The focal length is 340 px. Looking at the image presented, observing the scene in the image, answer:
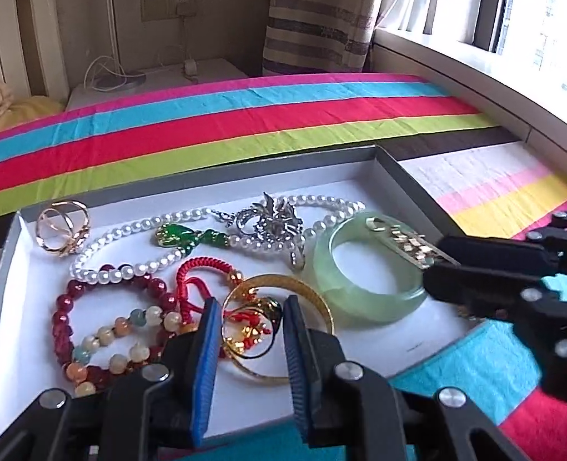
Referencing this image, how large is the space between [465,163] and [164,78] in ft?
2.657

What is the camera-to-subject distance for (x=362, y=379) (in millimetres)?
75

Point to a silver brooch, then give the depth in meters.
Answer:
(274, 220), 0.217 meters

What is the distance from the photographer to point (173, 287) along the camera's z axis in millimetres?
189

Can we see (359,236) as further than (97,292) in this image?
Yes

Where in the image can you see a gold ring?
[269, 306]

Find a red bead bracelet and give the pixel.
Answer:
[65, 320]

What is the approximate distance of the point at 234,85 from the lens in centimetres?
43.7

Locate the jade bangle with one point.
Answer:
[365,303]

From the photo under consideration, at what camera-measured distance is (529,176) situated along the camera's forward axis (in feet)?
1.122

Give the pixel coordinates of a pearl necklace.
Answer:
(127, 230)

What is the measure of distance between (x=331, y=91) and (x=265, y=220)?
30.7cm

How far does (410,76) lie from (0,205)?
2.125 feet

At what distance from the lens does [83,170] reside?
10.69 inches

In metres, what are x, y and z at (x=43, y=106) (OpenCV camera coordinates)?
(-0.629, -0.330, 0.704)

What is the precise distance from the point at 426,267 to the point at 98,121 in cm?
37.4

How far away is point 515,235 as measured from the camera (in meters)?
0.258

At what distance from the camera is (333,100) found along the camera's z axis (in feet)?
1.382

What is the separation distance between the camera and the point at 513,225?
268mm

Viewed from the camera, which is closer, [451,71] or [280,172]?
[280,172]

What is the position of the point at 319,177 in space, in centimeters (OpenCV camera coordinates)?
(2.8, -4.2, 26.8)

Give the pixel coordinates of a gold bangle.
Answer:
(310, 297)

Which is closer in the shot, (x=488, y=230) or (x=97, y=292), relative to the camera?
(x=97, y=292)
